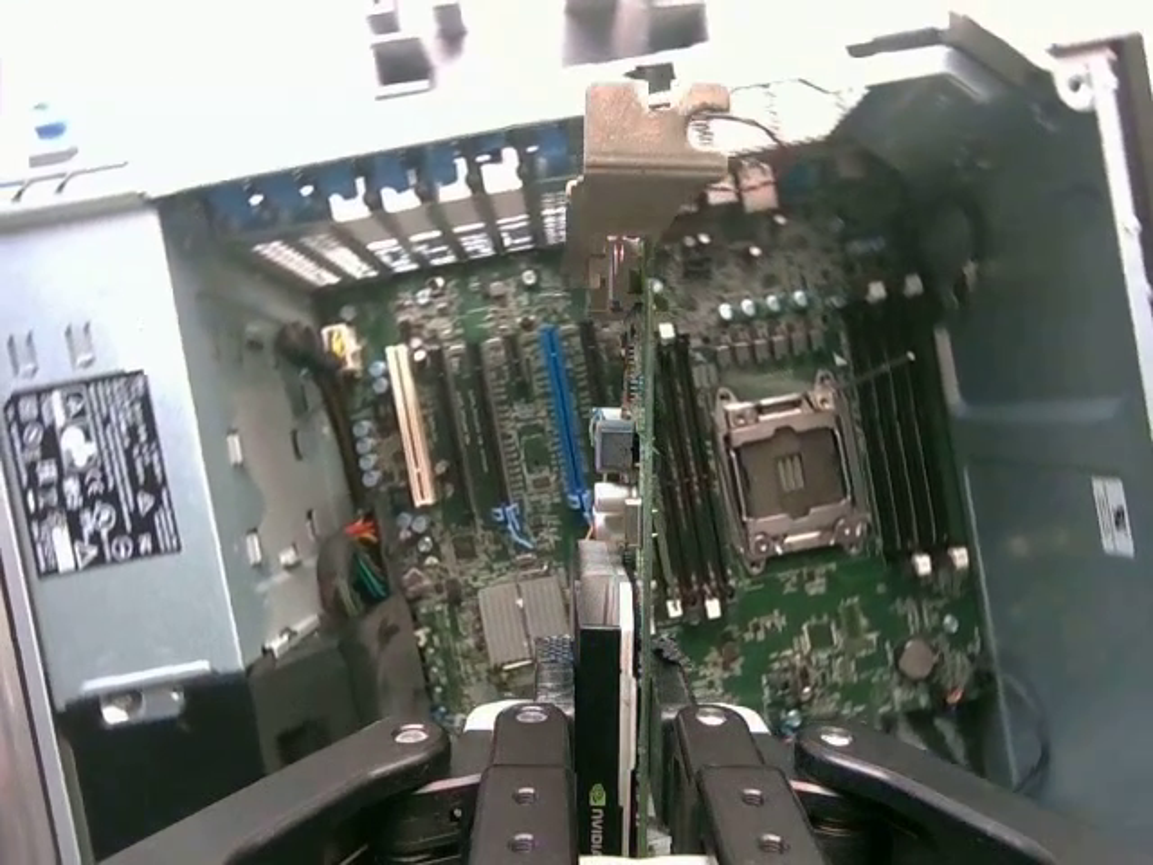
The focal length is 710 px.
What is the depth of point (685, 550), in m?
0.385
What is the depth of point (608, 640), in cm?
12.4
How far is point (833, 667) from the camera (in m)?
0.391
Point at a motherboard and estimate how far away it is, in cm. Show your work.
Location: (815, 584)
Edge pixels: (379, 531), (949, 443)
Apparent size = √((949 - 379)² + (531 - 443)²) = 577 px
Physical size ≈ 31.2 cm
Depth = focal length · physical size / apparent size = 710 · 31.2 / 577 = 38.4 cm
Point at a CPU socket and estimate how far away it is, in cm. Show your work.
Location: (789, 476)
Edge pixels: (779, 397), (802, 549)
Apparent size = √((802 - 779)² + (549 - 397)²) = 154 px
Physical size ≈ 8.3 cm
Depth = focal length · physical size / apparent size = 710 · 8.3 / 154 = 38.3 cm
